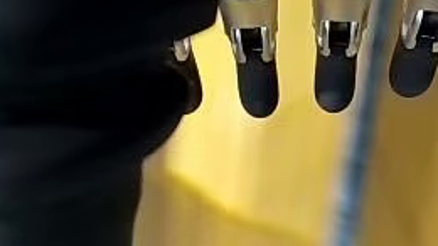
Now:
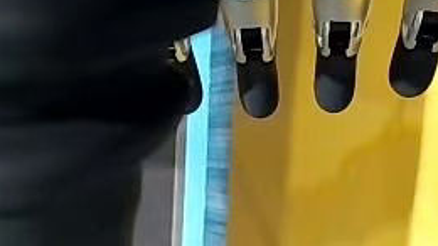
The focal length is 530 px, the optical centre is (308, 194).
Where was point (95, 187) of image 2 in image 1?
on the gripper
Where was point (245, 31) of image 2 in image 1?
on the gripper
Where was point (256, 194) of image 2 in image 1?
[396, 178]
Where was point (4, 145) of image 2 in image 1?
on the gripper
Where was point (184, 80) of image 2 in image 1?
on the gripper
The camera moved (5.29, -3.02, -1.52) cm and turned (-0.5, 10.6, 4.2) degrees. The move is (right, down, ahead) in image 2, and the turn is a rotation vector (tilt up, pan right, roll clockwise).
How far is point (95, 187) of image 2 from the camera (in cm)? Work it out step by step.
Same point in image 1: it moves with the camera, so can't triangulate
Depth ≈ 5.8 cm
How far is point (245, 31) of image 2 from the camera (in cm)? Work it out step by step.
Same point in image 1: it moves with the camera, so can't triangulate
Depth ≈ 15.8 cm
